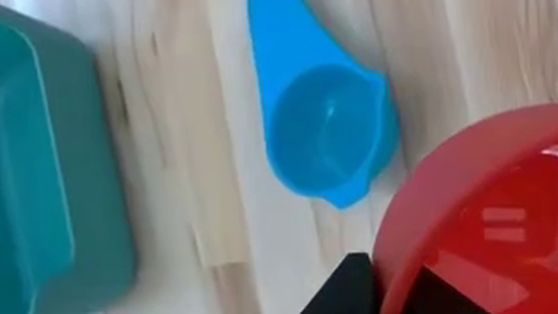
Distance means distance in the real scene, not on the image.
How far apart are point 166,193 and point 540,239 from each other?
25.2 centimetres

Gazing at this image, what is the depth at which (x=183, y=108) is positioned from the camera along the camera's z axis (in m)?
0.334

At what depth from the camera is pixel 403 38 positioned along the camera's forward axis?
0.254 metres

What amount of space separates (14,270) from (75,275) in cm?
13.9

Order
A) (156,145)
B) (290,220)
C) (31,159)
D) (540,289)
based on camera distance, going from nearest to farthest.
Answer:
(540,289) < (290,220) < (156,145) < (31,159)

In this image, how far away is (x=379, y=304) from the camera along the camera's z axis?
8.1 cm

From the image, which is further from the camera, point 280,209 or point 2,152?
point 2,152

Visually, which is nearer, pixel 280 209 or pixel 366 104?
pixel 366 104

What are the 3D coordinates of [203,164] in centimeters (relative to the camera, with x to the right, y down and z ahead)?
(-4.2, 0.5, 32.5)

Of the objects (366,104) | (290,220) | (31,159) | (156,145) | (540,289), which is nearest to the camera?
(540,289)

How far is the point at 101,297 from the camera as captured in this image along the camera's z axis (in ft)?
1.067

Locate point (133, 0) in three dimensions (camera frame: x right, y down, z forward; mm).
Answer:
(-89, -97, 358)

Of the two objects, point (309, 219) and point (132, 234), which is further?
point (132, 234)

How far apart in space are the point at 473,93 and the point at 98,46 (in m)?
0.252

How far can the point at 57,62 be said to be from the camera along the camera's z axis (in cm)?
34.0

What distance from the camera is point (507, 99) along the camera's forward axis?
0.745 ft

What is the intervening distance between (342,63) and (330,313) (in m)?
0.172

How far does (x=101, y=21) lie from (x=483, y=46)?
9.91 inches

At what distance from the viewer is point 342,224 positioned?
272mm

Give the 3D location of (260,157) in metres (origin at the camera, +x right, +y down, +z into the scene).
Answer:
(-0.009, 0.001, 0.301)

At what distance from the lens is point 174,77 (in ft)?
1.107

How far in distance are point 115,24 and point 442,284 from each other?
0.328 meters

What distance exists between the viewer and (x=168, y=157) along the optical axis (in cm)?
34.1
